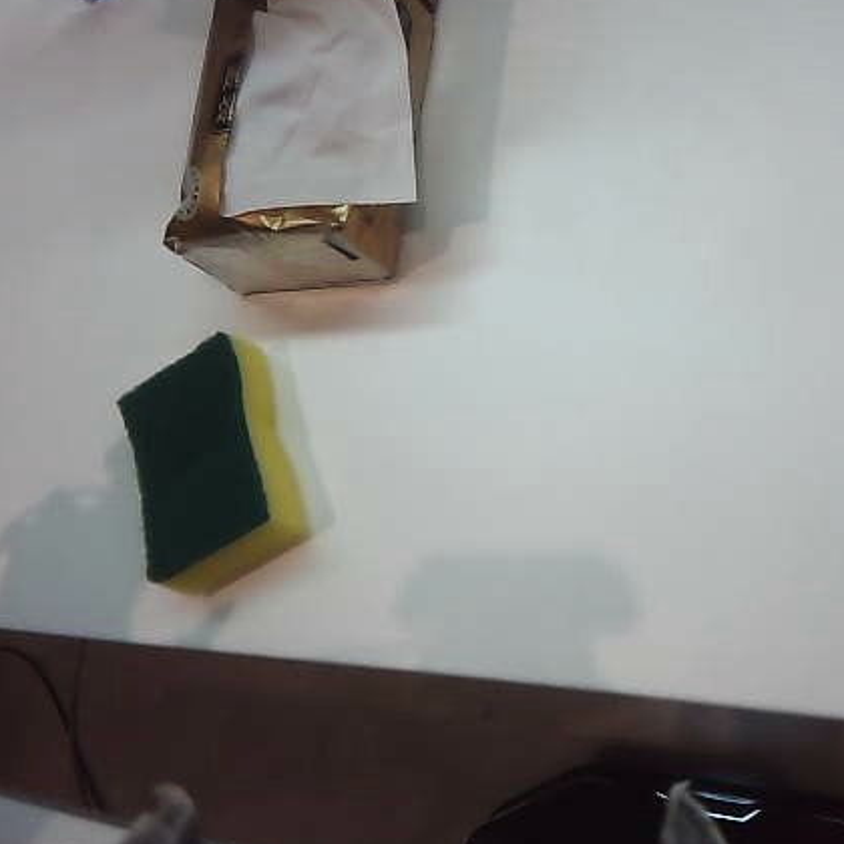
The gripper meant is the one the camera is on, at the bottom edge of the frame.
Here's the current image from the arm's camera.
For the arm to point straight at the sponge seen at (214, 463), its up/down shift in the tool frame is 13.8 cm down.
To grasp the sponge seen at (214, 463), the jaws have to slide left.
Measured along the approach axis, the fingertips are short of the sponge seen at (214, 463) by 28.1 cm.
